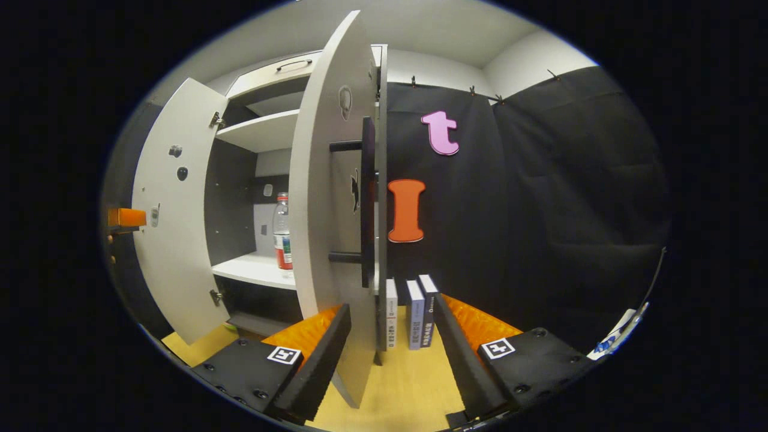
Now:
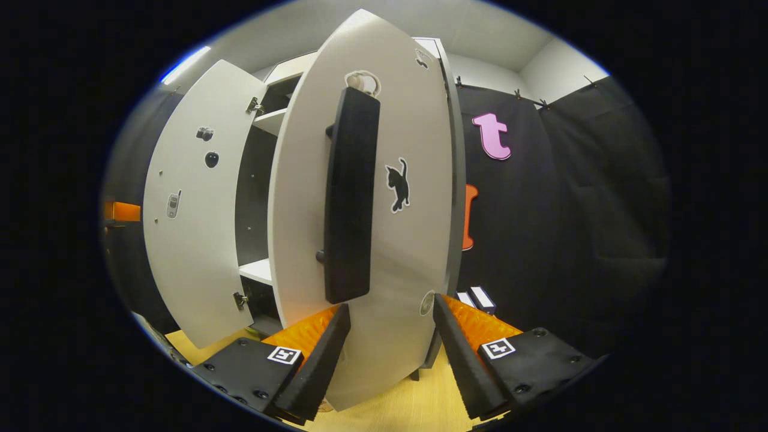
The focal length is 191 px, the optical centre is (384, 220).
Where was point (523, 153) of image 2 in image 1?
[472, 147]
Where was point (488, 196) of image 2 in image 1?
[435, 190]
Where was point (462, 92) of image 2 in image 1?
[412, 91]
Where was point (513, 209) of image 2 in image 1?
[461, 201]
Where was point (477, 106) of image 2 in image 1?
[427, 105]
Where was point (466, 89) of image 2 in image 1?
[419, 88]
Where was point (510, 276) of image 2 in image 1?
[463, 264]
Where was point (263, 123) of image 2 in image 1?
[227, 136]
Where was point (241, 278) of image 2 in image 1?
[215, 277]
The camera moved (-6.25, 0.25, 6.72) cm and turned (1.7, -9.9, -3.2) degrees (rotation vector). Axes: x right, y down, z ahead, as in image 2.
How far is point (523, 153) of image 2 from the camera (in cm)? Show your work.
In image 1: (472, 147)
Lens distortion: too large to triangulate
Depth ≈ 68.6 cm
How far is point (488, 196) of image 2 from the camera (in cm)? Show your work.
In image 1: (435, 190)
Lens distortion: too large to triangulate
Depth ≈ 71.9 cm
